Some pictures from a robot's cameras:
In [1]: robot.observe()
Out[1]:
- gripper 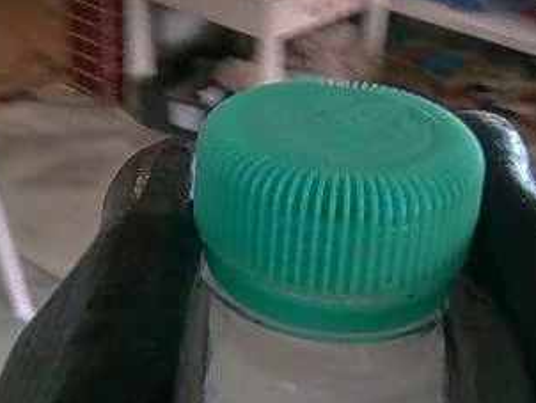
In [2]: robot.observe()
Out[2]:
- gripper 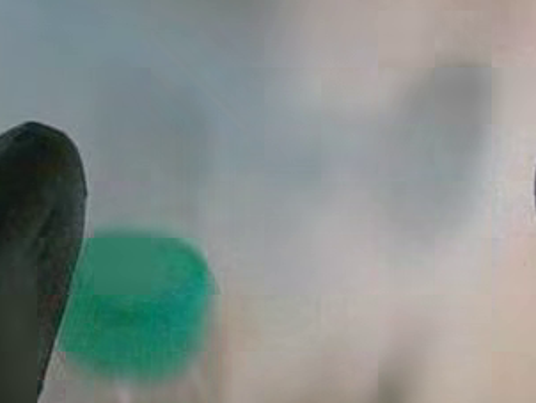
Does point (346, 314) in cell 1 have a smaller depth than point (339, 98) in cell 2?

yes

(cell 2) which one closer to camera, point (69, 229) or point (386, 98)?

point (69, 229)

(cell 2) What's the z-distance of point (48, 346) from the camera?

around 87 mm

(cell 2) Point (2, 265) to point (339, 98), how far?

around 93 mm

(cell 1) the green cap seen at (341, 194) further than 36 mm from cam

yes

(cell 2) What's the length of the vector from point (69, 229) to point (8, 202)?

around 16 mm

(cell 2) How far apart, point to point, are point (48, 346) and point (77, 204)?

around 19 mm

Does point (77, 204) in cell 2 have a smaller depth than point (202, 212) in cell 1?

no

